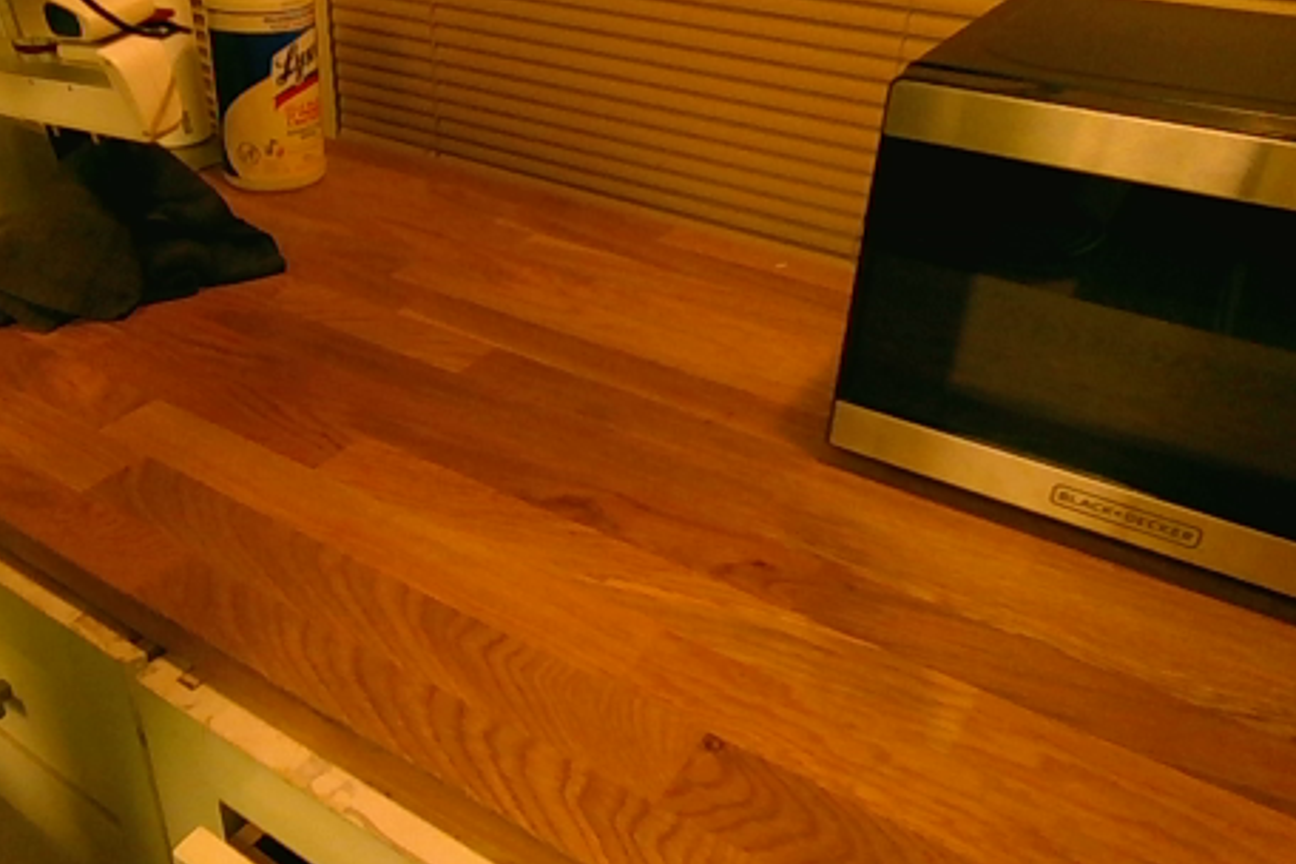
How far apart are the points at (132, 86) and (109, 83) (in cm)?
3.2
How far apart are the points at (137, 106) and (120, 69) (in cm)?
2.8
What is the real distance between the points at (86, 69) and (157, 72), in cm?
5.6
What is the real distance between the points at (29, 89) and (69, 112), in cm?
4.3
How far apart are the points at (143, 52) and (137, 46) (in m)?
0.005
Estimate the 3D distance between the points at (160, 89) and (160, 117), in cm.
2.0
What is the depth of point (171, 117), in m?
0.83
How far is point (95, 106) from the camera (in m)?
0.83
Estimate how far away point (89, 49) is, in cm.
78.8
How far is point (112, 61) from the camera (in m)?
0.79
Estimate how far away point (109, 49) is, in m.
0.78
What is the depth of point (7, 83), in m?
0.88
